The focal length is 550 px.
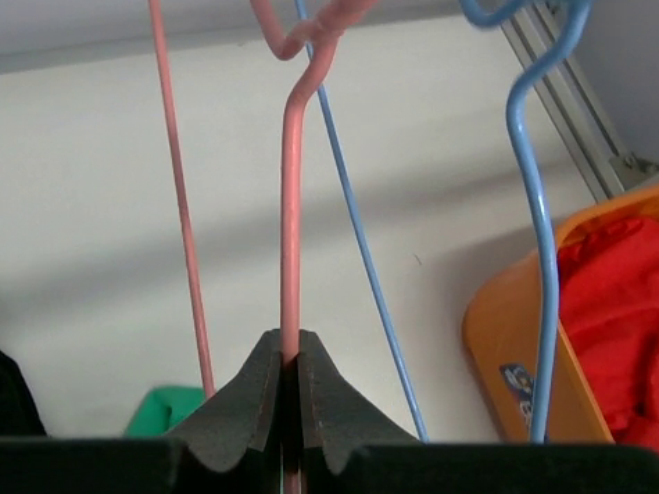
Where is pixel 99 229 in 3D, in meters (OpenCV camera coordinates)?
(-0.216, -0.016, 0.498)

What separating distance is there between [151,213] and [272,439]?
1.559ft

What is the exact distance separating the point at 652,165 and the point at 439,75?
0.911ft

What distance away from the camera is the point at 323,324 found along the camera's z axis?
528mm

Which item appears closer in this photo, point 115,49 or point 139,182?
point 139,182

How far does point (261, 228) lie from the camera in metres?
0.543

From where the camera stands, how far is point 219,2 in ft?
1.889

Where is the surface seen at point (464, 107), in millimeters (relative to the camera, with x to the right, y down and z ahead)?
(158, -164, 661)

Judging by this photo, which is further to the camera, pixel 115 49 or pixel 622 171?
pixel 622 171

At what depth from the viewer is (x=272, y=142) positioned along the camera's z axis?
1.895 ft

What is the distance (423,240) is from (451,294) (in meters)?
0.064

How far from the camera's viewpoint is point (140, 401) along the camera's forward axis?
459 mm

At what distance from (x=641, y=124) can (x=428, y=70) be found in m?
0.284

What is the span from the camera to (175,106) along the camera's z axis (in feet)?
1.842

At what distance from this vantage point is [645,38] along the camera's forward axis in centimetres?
68.7

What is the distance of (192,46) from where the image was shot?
23.29 inches

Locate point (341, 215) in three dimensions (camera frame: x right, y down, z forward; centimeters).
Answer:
(1.2, -3.2, 57.1)

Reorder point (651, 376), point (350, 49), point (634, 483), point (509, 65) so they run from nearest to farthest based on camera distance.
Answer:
point (634, 483)
point (651, 376)
point (350, 49)
point (509, 65)

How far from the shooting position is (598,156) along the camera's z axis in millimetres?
666

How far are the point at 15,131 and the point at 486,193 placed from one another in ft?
1.623

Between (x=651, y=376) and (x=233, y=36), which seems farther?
(x=233, y=36)

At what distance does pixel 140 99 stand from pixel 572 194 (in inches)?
19.68

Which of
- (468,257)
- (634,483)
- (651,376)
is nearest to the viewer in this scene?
(634,483)
